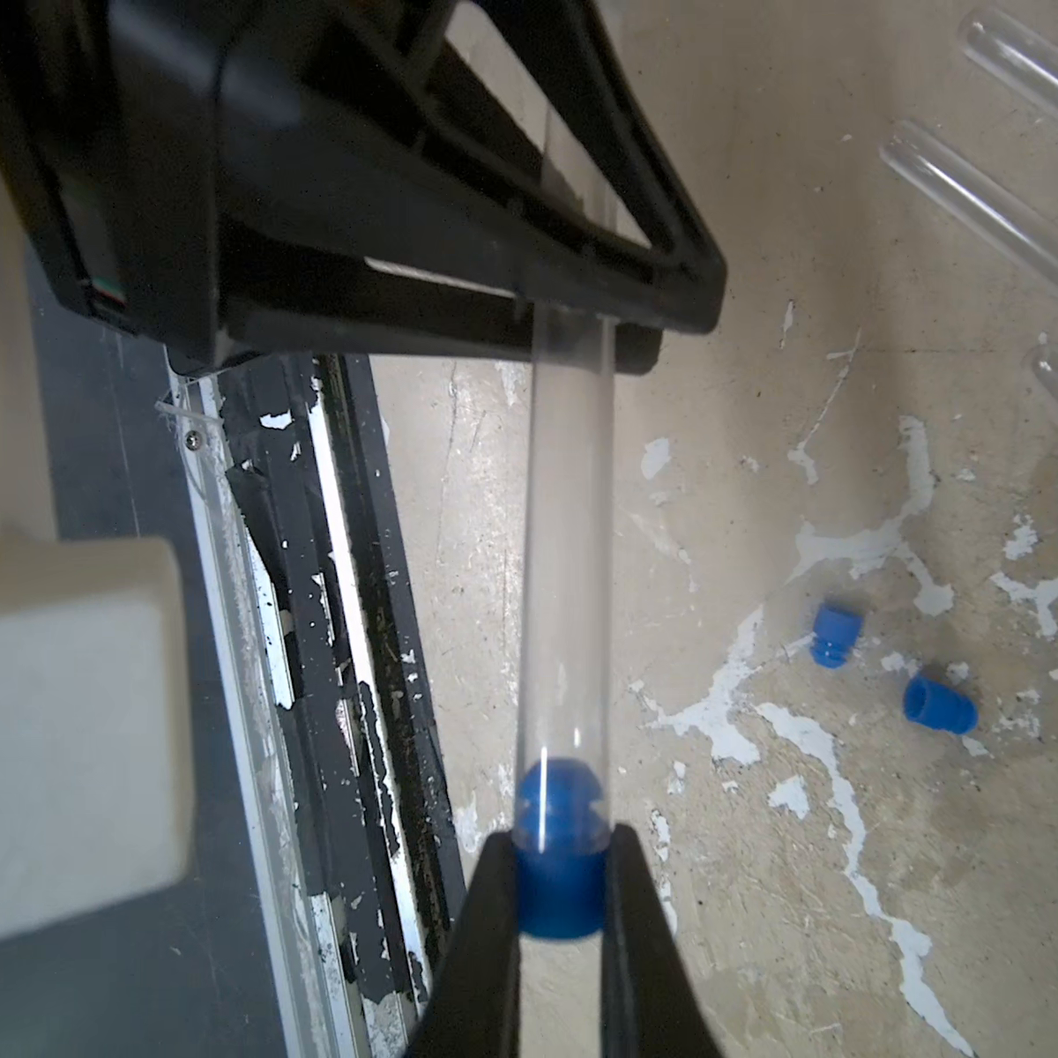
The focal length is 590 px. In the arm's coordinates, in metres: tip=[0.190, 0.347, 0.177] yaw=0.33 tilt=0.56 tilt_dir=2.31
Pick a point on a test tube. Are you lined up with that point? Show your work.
Test tube: at (562, 831)
Spot straight below the gripper: (553, 865)
Error right in the picture ≈ 0.003 m
Error up in the picture ≈ 0.009 m
Picture right, in the arm's axes = (cos(yaw), sin(yaw)) = (cos(0.33), sin(0.33)) = (0.946, 0.324)
Picture up, in the arm's axes = (-sin(yaw), cos(yaw)) = (-0.324, 0.946)
Move = error right × picture right + error up × picture up = 0.003 × (0.946, 0.324) + 0.009 × (-0.324, 0.946) = (0.000, 0.009) m
New position = tip + move = (0.190, 0.347) + (0.000, 0.009) = (0.190, 0.356) m
Length of the move = √(0.000² + 0.009²) = 0.009 m
Lined up (within 0.02 m)? 0.009 < 0.02, so yes
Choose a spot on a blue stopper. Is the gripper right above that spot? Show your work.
Blue stopper: at (938, 707)
Spot straight below the gripper: (553, 865)
Error right in the picture ≈ 0.107 m
Error up in the picture ≈ -0.004 m
Picture right, in the arm's axes = (cos(yaw), sin(yaw)) = (cos(0.33), sin(0.33)) = (0.946, 0.324)
Picture up, in the arm's axes = (-sin(yaw), cos(yaw)) = (-0.324, 0.946)
Move = error right × picture right + error up × picture up = 0.107 × (0.946, 0.324) + (-0.004) × (-0.324, 0.946) = (0.103, 0.031) m
New position = tip + move = (0.190, 0.347) + (0.103, 0.031) = (0.293, 0.378) m
Length of the move = √(0.103² + 0.031²) = 0.108 m
Lined up (within 0.02 m)? 0.108 ≥ 0.02, so no
